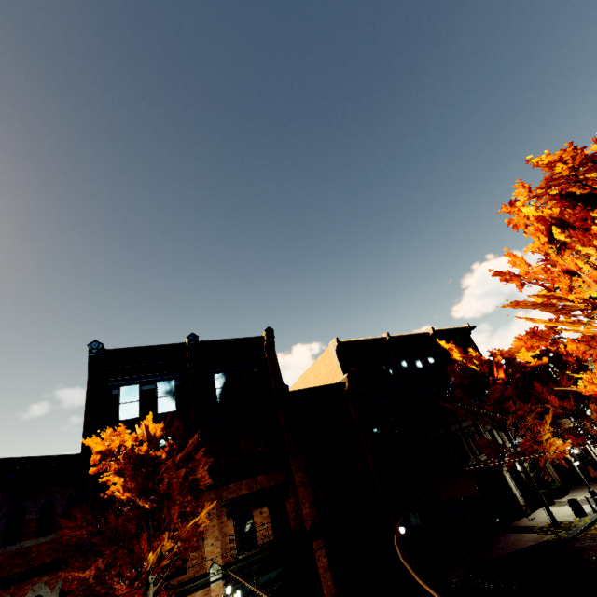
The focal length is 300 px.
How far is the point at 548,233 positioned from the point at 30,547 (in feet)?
62.1

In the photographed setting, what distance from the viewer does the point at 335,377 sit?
23.1 metres

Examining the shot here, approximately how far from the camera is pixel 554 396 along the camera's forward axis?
23.0m

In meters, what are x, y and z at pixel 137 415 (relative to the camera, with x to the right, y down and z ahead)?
(-8.53, 6.20, 15.82)

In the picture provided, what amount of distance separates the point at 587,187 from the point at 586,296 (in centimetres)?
866

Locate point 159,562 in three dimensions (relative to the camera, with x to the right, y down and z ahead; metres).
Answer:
(-4.43, 8.46, 9.55)

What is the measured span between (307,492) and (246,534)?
3.54m

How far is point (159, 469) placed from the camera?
38.1 ft

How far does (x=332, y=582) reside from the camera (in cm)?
1428

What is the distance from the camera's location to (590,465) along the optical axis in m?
25.8

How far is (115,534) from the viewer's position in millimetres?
10859

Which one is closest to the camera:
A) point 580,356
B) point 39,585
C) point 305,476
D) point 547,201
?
point 39,585

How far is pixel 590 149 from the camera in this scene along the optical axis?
13.2 metres

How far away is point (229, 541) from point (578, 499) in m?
23.5

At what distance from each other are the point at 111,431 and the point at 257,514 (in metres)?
8.21

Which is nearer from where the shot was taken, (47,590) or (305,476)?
(47,590)

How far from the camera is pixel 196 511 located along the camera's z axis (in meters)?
12.2

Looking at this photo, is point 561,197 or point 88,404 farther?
point 88,404

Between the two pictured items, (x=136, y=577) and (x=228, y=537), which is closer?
(x=136, y=577)

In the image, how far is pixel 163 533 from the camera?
11.2 meters

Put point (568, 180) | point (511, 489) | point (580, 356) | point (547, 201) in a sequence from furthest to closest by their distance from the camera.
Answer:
point (580, 356)
point (511, 489)
point (547, 201)
point (568, 180)

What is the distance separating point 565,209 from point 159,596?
2384 cm

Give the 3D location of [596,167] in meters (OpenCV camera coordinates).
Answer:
(13.89, -6.11, 13.91)
